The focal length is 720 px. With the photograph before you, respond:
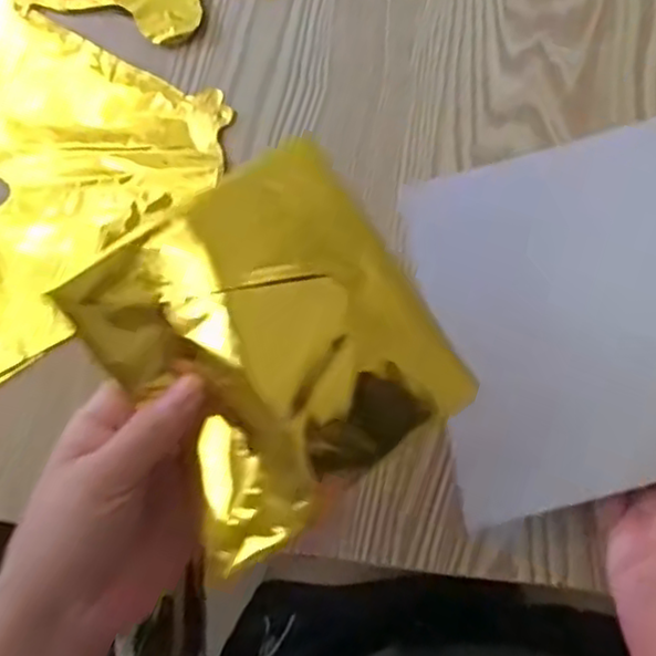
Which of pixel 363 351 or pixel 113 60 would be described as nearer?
pixel 363 351

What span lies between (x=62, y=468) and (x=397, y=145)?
24.4 centimetres

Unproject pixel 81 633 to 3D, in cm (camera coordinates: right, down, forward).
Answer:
(-9.0, 11.2, 32.9)

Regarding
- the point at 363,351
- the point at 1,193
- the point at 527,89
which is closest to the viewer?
the point at 363,351

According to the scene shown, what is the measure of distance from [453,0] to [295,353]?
278mm

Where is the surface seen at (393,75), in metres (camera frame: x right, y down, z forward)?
(0.041, -0.162, 0.444)

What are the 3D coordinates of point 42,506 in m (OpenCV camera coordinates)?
(-0.107, 0.064, 0.325)

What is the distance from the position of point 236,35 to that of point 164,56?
0.048 m

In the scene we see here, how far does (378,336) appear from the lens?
31.7cm

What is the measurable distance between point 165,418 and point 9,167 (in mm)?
245

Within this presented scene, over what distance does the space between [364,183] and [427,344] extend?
15.1cm

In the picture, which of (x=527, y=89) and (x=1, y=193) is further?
(x=1, y=193)

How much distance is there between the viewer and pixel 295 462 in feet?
1.038

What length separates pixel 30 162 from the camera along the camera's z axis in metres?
0.476

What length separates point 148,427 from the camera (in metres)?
0.320

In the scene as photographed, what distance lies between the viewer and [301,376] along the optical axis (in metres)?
0.317

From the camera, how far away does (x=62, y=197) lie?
0.469 metres

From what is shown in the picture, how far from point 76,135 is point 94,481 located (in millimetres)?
252

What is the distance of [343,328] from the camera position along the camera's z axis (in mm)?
316

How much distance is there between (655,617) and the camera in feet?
1.042

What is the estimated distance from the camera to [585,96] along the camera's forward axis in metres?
0.417

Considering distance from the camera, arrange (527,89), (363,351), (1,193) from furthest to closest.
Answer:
(1,193) → (527,89) → (363,351)
